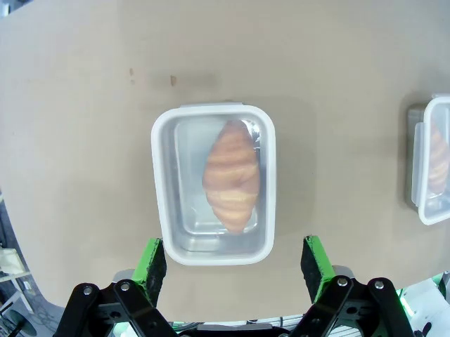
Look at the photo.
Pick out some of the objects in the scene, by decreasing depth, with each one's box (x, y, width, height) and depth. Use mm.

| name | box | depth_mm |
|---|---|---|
| clear plastic container | [151, 103, 125, 162] | 323 |
| clear plastic container | [406, 95, 44, 130] | 315 |
| brown croissant | [202, 121, 57, 111] | 293 |
| brown croissant | [428, 123, 22, 71] | 280 |

